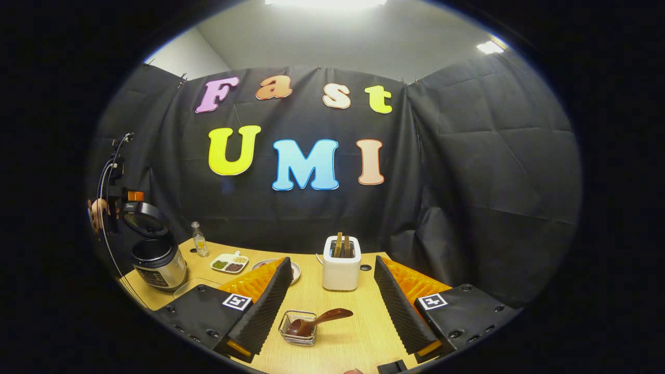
the surface at (207, 167)–the surface at (369, 256) distance	105 centimetres
camera-to-surface at (369, 256) distance	73 centimetres
the surface at (364, 238) z-depth	99 centimetres
camera-to-surface at (409, 144) distance	98 centimetres
nearest to cam (the surface at (408, 109)|the surface at (418, 265))	The surface at (418, 265)
direct distance the surface at (462, 187)–the surface at (408, 109)	76 centimetres
